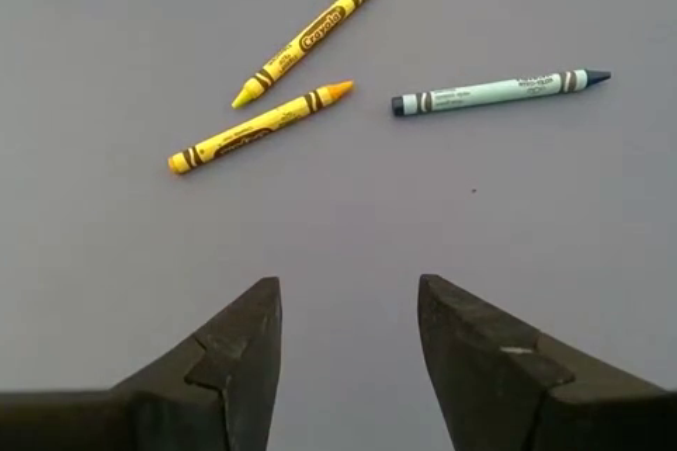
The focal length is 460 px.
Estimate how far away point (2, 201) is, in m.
0.221
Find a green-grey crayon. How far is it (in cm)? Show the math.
Position in the image: (503, 90)
Edge pixels: (393, 107), (610, 75)
Apparent size = √((610 − 393)² + (107 − 75)²) = 219 px
True size ≈ 9.1 cm
Distance from the camera = focal length × true size ÷ apparent size = 460 × 9.1 ÷ 219 = 19.1 cm
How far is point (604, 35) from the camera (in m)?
0.201
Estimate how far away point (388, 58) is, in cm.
21.3
